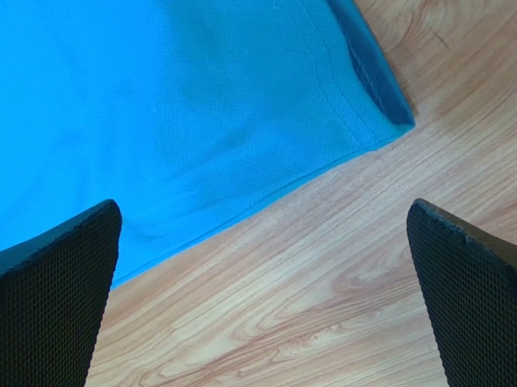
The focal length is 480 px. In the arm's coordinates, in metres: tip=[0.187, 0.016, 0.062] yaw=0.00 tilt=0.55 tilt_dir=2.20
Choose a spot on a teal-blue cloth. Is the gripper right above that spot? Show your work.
Teal-blue cloth: at (84, 42)
Where the gripper would land: (311, 137)
Gap right in the image ≈ -0.105 m
Gap up in the image ≈ 0.032 m
Image right, in the arm's axes = (cos(yaw), sin(yaw)) = (cos(0.00), sin(0.00)) = (1.000, 0.000)
Image up, in the arm's axes = (-sin(yaw), cos(yaw)) = (0.000, 1.000)
Move = gap right × image right + gap up × image up = -0.105 × (1.000, 0.000) + 0.032 × (0.000, 1.000) = (-0.105, 0.032) m
New position = tip + move = (0.187, 0.016) + (-0.105, 0.032) = (0.082, 0.048) m
Length of the move = √((-0.105)² + 0.032²) = 0.110 m
Lined up (within 0.02 m)? 0.110 ≥ 0.02, so no
